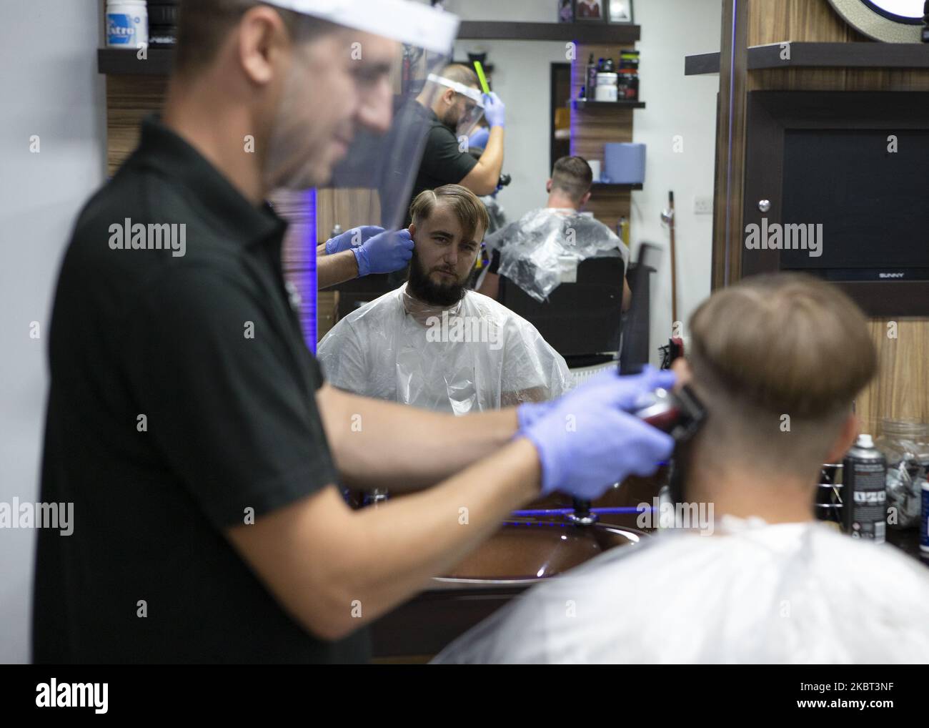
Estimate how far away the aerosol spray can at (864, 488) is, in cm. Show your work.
Endpoints: (864, 434), (864, 539)
Physical size ≈ 22.7 cm
Apparent size = 539 − 434 = 105 px
Focal length ≈ 920 px
Depth = focal length × physical size / apparent size = 920 × 22.7 / 105 = 198.9 cm
